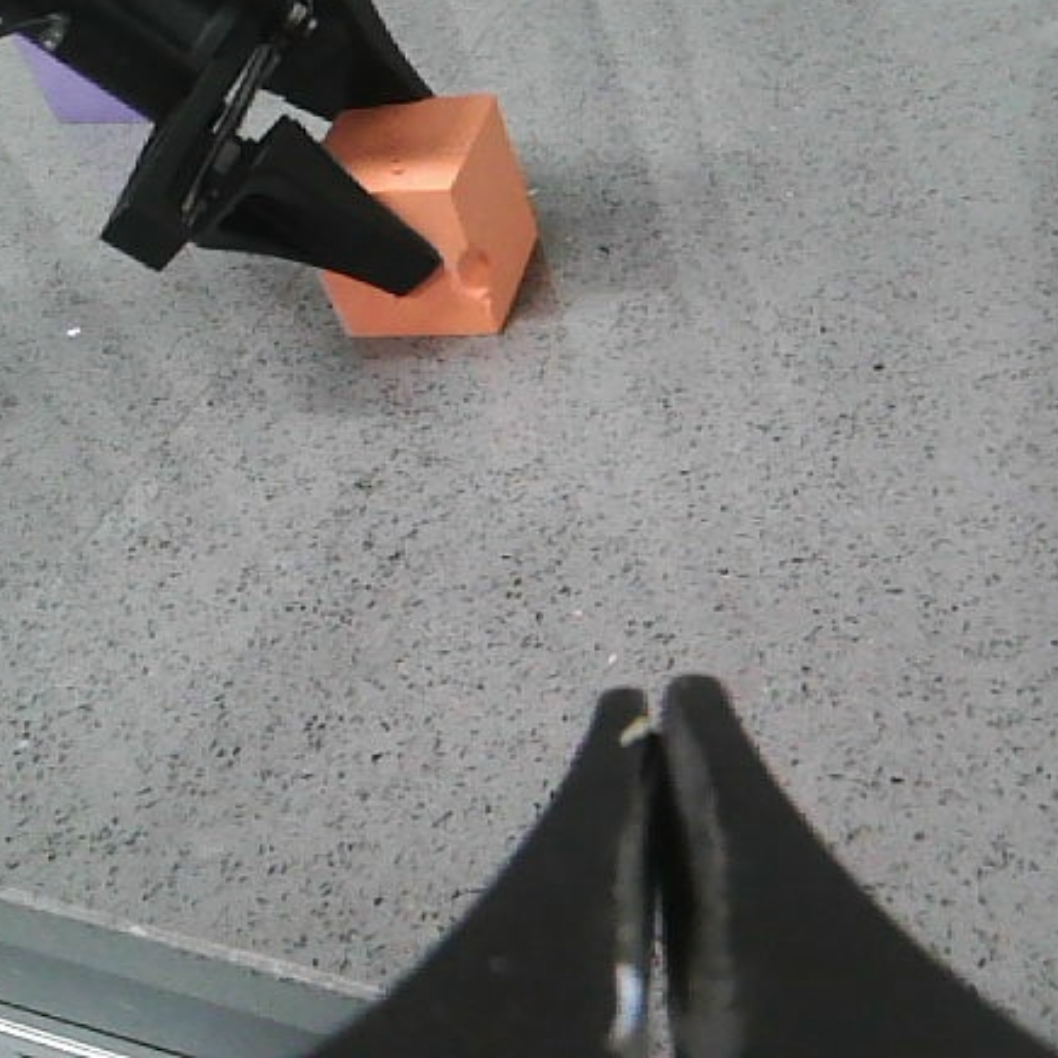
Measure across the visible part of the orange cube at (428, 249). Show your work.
Physical size: about 8.3 cm
Endpoints: (425, 99), (431, 337)
Size in the image = sqrt((431 - 425)^2 + (337 - 99)^2) = 238 px
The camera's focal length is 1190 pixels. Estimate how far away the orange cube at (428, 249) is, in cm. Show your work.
Distance = focal length * physical size / size in the image = 1190 * 8.3 / 238 = 41.5 cm
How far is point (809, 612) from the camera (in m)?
0.32
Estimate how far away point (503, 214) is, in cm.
42.5
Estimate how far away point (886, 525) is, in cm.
33.3
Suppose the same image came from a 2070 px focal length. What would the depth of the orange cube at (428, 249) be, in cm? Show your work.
Distance = focal length * physical size / size in the image = 2070 * 8.3 / 238 = 72.2 cm
